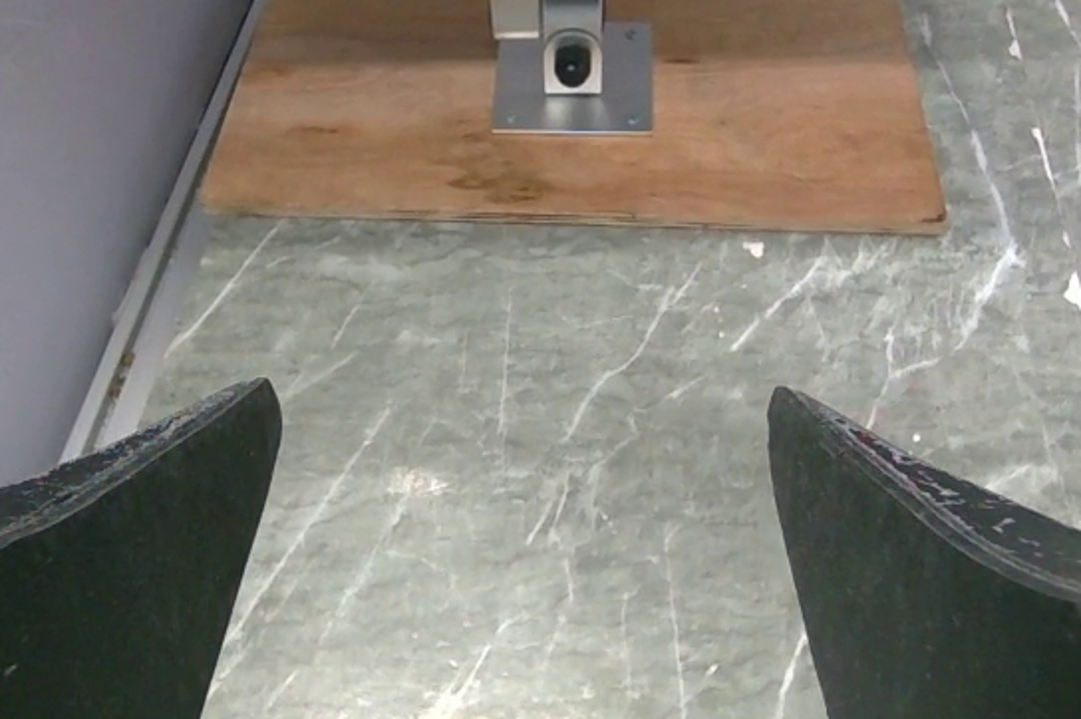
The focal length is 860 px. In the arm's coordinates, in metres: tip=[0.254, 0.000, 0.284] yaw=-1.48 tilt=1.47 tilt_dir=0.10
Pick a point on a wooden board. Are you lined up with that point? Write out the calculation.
Wooden board: at (787, 147)
Spot straight below the gripper: (547, 686)
Error right in the image ≈ 0.141 m
Error up in the image ≈ 0.302 m
Image right, in the arm's axes = (cos(yaw), sin(yaw)) = (cos(-1.48), sin(-1.48)) = (0.091, -0.996)
Image up, in the arm's axes = (-sin(yaw), cos(yaw)) = (0.996, 0.091)
Move = error right · image right + error up · image up = 0.141 · (0.091, -0.996) + 0.302 · (0.996, 0.091) = (0.314, -0.113) m
Target = tip + move = (0.254, 0.000) + (0.314, -0.113) = (0.568, -0.113) m
Distance to move = √(0.314² + (-0.113)²) = 0.334 m
Lined up (within 0.02 m)? 0.334 ≥ 0.02, so no
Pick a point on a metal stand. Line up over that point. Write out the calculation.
Metal stand: at (571, 94)
Spot straight below the gripper: (547, 686)
Error right in the image ≈ 0.009 m
Error up in the image ≈ 0.344 m
Image right, in the arm's axes = (cos(yaw), sin(yaw)) = (cos(-1.48), sin(-1.48)) = (0.091, -0.996)
Image up, in the arm's axes = (-sin(yaw), cos(yaw)) = (0.996, 0.091)
Move = error right · image right + error up · image up = 0.009 · (0.091, -0.996) + 0.344 · (0.996, 0.091) = (0.343, 0.022) m
Target = tip + move = (0.254, 0.000) + (0.343, 0.022) = (0.597, 0.022) m
Distance to move = √(0.343² + 0.022²) = 0.344 m
Lined up already (within 0.02 m)? 0.344 ≥ 0.02, so no
